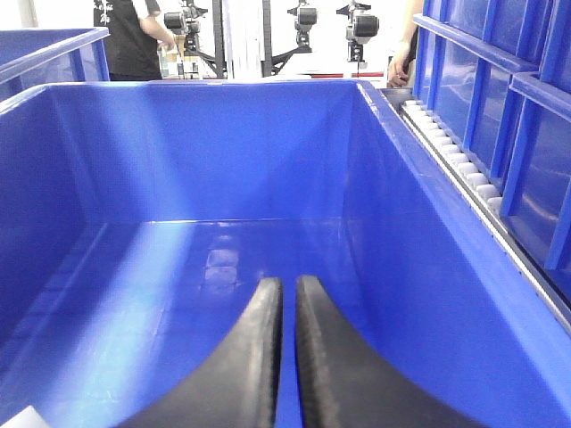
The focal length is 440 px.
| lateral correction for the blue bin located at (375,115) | right |
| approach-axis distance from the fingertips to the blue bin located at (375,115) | 27.9 centimetres |
